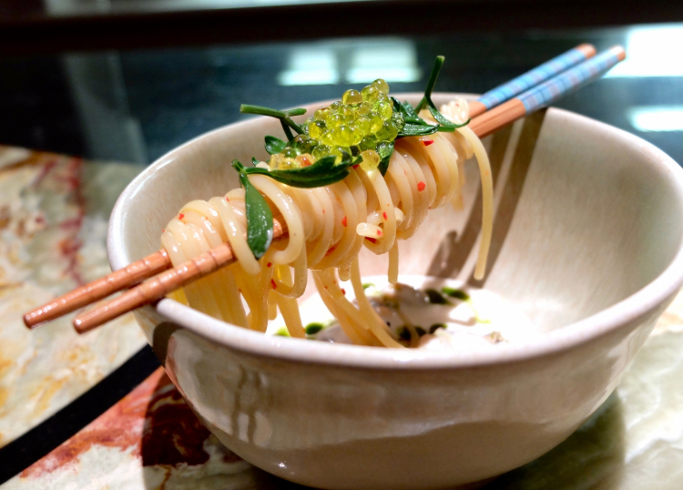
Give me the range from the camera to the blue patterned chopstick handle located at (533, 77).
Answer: 34.8 cm.
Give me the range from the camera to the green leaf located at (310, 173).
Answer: 25.8 cm.
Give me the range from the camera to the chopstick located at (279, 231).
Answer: 26.3 cm.
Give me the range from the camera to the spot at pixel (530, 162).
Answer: 35.3 cm.
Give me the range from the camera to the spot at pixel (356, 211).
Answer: 27.8 cm.
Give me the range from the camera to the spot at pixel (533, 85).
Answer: 34.6 cm.
